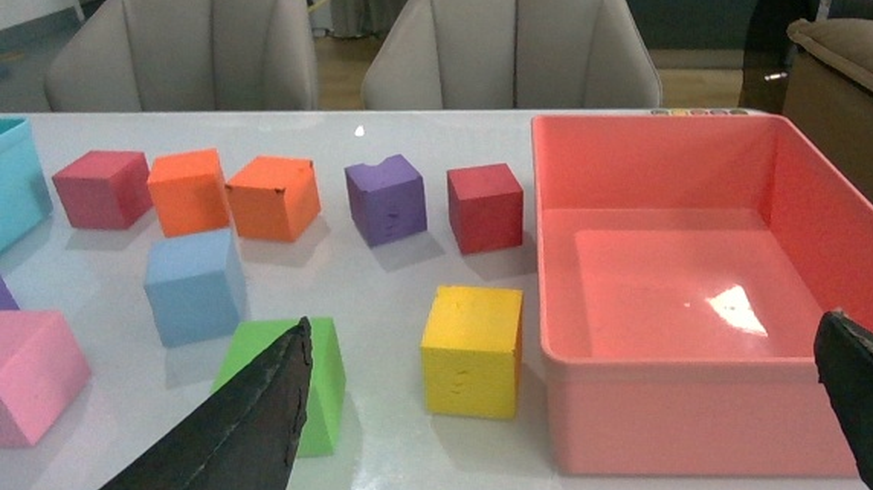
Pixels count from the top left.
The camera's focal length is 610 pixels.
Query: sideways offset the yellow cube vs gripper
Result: It comes to 1.9 centimeters to the left.
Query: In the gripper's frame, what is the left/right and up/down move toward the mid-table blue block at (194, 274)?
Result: Go 22.5 centimeters to the left and 20.1 centimeters down.
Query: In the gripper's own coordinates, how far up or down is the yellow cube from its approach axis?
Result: Approximately 19.8 centimeters down.
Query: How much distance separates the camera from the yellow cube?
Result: I'd say 38.5 centimeters.
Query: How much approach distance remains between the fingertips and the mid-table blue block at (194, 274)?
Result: Estimated 27.8 centimeters.
